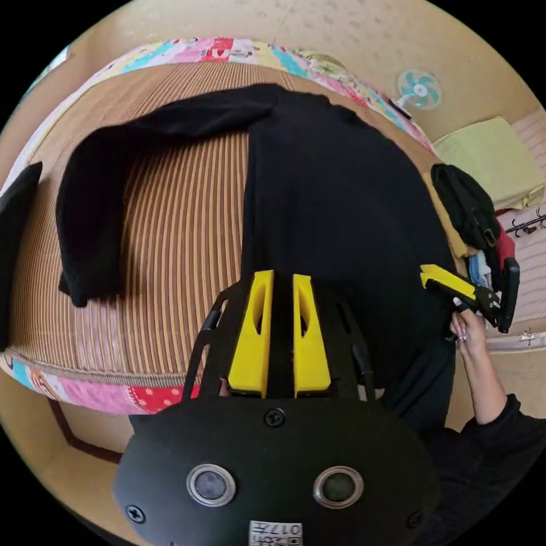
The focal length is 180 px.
Checking: how far is point (131, 355) from my camera right now? approx. 15.1 cm
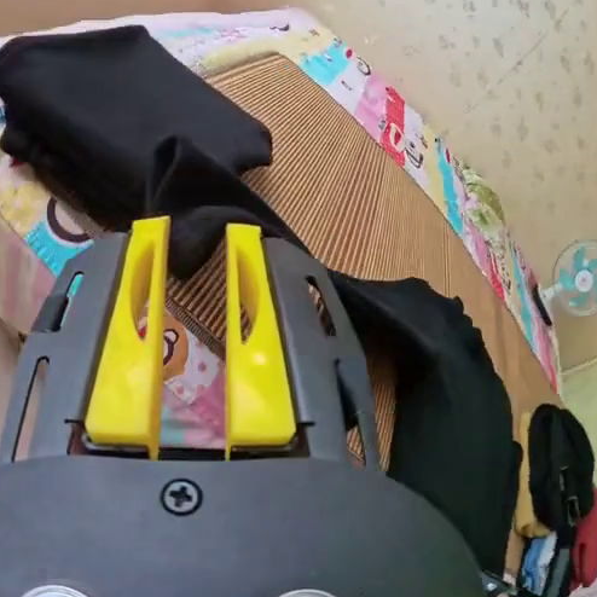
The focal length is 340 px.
Checking: how far is point (486, 155) from my camera right now? approx. 179.3 cm
